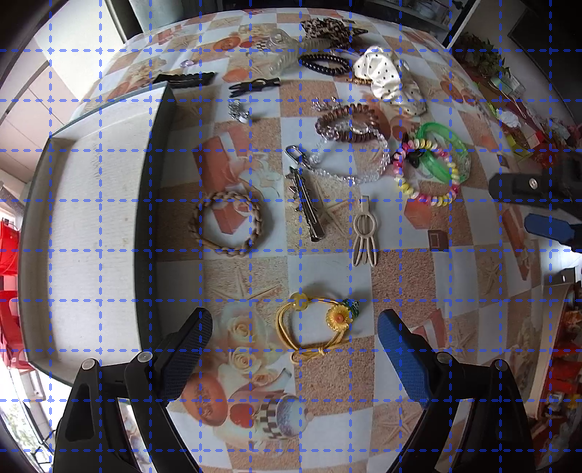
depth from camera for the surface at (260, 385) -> about 14.6cm
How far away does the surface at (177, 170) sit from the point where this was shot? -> about 17.2cm
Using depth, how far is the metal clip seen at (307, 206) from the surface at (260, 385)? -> about 14.0cm
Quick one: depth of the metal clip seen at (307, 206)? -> about 16.4cm
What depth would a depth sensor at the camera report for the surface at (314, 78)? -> about 20.3cm
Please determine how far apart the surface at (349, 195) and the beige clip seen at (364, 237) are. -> about 3.7cm
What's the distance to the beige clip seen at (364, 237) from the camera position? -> about 16.6cm
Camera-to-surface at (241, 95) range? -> about 19.1cm
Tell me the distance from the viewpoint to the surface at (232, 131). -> about 18.2cm
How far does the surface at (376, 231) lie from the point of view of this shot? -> about 17.3cm
